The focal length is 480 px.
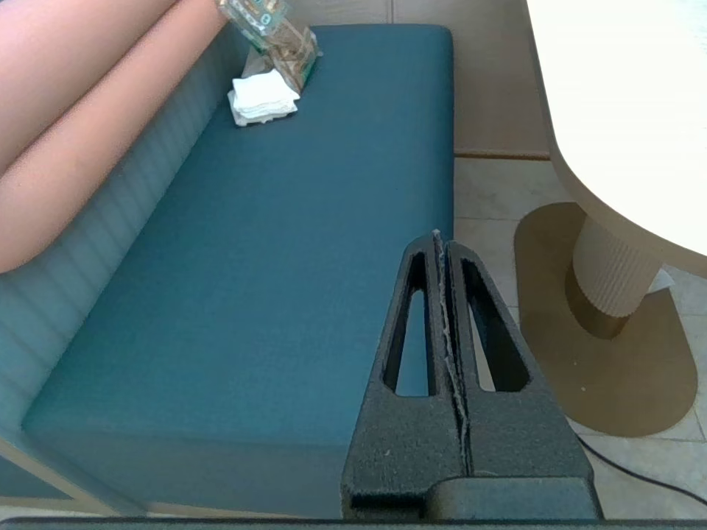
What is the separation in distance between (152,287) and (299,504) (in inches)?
16.20

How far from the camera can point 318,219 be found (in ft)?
2.72

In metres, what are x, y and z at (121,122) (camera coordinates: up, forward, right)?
(0.209, 0.734, -0.337)

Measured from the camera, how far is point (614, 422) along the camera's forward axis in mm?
965

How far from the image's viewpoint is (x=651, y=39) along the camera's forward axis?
546mm

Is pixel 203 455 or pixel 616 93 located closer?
pixel 616 93

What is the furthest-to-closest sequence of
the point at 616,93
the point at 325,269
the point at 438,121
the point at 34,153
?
the point at 438,121 > the point at 325,269 > the point at 34,153 > the point at 616,93

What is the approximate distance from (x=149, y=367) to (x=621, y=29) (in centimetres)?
74.8

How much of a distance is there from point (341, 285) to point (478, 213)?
882mm

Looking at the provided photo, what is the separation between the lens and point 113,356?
684 millimetres

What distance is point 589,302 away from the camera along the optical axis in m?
1.08

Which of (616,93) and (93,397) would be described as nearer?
(616,93)

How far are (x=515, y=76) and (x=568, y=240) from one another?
56.7 centimetres

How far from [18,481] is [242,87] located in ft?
2.78

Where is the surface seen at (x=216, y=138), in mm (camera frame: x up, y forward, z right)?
(264, 1033, -281)

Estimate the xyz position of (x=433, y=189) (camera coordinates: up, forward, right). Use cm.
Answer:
(13.7, 86.2, 14.7)

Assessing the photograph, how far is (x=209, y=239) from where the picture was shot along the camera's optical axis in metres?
0.82

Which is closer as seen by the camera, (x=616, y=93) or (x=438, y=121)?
(x=616, y=93)

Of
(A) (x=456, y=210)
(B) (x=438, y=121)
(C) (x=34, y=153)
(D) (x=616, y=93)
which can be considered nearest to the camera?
(D) (x=616, y=93)

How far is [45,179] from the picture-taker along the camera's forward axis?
0.61 m

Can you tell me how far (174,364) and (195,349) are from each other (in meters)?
0.03

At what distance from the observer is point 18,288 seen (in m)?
0.64

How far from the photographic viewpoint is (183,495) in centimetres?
80.8
